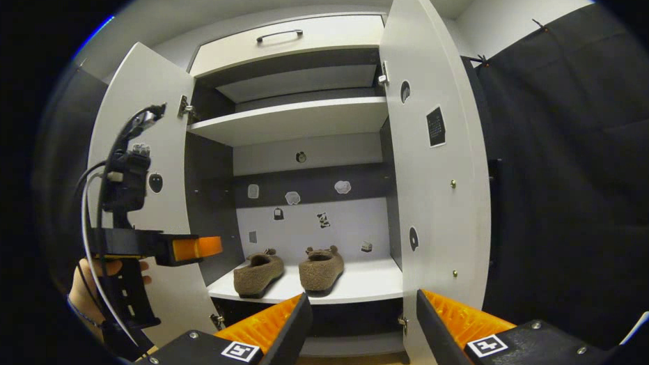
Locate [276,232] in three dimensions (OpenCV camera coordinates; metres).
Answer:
(-0.162, 0.184, 0.712)

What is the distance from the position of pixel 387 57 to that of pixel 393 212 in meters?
0.439

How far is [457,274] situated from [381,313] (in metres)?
0.597

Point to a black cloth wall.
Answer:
(581,164)

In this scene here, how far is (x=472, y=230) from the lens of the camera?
0.148 metres

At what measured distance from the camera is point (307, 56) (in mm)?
498

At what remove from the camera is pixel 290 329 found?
100 millimetres

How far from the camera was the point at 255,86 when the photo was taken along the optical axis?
63.9 centimetres

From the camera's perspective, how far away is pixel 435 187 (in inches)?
8.99

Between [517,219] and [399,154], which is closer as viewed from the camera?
[399,154]

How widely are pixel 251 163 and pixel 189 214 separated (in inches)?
12.58

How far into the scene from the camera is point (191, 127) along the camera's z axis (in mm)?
505

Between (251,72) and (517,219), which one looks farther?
(517,219)

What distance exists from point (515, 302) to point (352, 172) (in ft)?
3.506

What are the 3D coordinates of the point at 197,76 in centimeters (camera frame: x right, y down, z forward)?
(-38.5, -34.4, 50.3)

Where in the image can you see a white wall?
(511,10)

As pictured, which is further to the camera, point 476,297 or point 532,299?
point 532,299

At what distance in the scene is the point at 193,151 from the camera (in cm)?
52.6

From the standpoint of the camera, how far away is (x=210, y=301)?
1.432 feet
